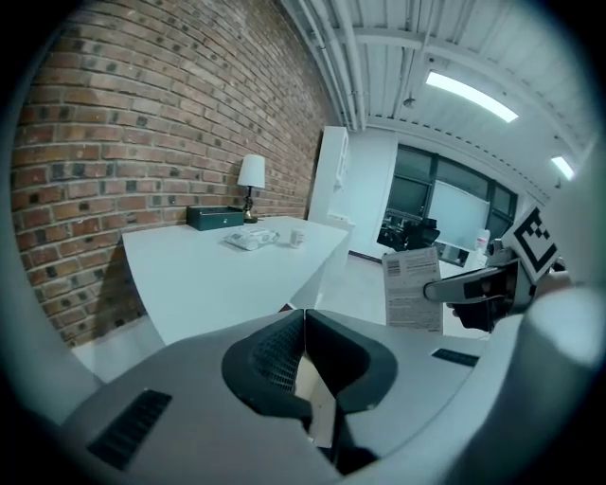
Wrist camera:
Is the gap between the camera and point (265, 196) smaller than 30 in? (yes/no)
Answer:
no
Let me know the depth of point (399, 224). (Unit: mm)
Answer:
roughly 2918 mm
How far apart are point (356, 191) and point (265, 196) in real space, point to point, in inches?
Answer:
roughly 90.8 in
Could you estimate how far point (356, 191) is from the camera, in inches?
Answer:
roughly 110.9 in
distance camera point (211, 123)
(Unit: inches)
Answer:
roughly 20.4 in
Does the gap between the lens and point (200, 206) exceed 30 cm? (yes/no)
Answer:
yes
